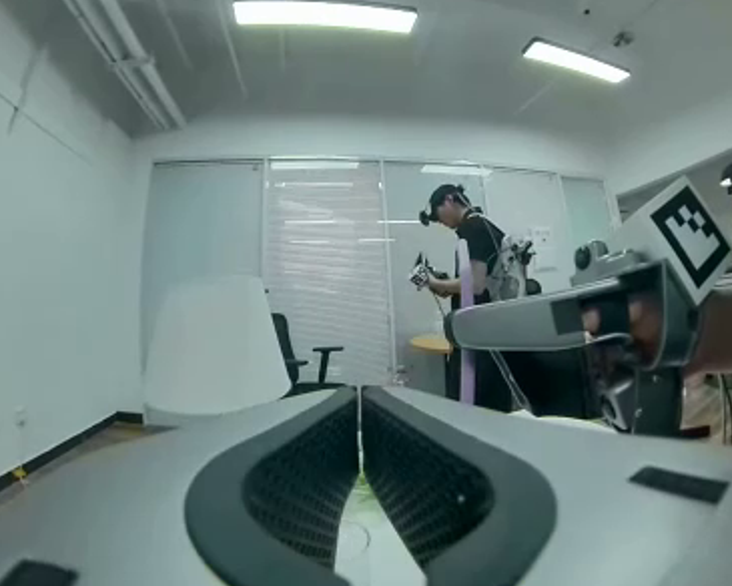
The distance separating the surface at (195, 49) and the surface at (115, 25) is roughly 1.46 metres.
The distance separating the surface at (412, 332) and the surface at (578, 141) is roughly 3.35 metres.
The distance separating the surface at (490, 283) and the surface at (406, 135) is roughly 2.13 metres.
